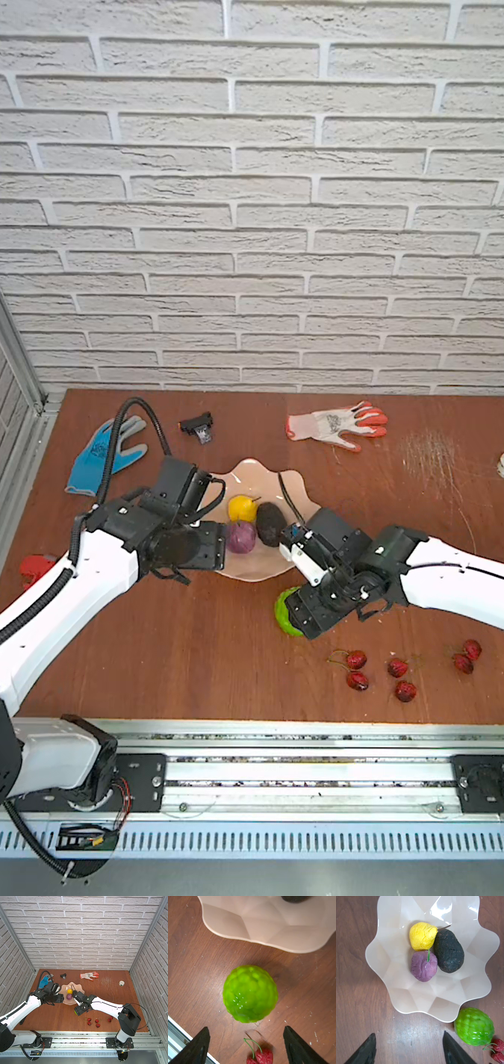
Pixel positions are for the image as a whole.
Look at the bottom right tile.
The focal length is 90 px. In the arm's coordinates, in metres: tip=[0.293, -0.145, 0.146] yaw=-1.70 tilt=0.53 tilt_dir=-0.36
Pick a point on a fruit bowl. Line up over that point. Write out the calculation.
Fruit bowl: at (401, 997)
Where the gripper would land: (402, 1007)
Error right in the picture ≈ -0.004 m
Error up in the picture ≈ 0.028 m
Picture right, in the arm's axes = (cos(yaw), sin(yaw)) = (cos(-1.70), sin(-1.70)) = (-0.129, -0.992)
Picture up, in the arm's axes = (-sin(yaw), cos(yaw)) = (0.992, -0.129)
Move = error right × picture right + error up × picture up = -0.004 × (-0.129, -0.992) + 0.028 × (0.992, -0.129) = (0.028, 0.000) m
Target = tip + move = (0.293, -0.145) + (0.028, 0.000) = (0.321, -0.145) m
Length of the move = √(0.028² + 0.000²) = 0.028 m
Lined up to begin with (within 0.02 m)? 0.028 ≥ 0.02, so no
